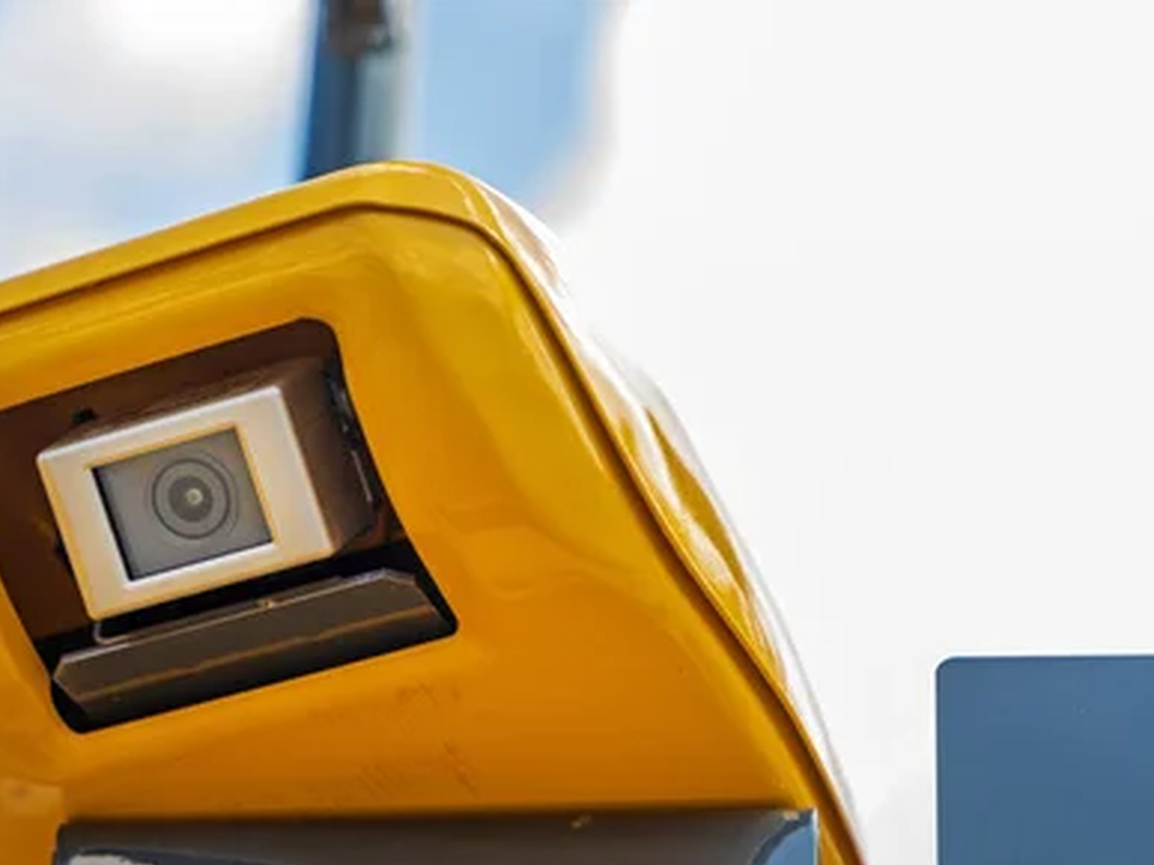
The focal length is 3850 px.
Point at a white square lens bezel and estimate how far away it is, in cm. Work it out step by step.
Pixel: (171, 431)
Endpoints: (61, 529), (311, 472)
Apparent size = sqrt((311 - 61)^2 + (529 - 472)^2) = 256 px
Physical size ≈ 6.4 cm
Depth = focal length * physical size / apparent size = 3850 * 6.4 / 256 = 96.2 cm
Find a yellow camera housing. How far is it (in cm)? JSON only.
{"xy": [457, 469], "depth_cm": 95.3}
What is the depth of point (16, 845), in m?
1.097
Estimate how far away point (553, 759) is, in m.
1.005
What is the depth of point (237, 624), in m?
0.992
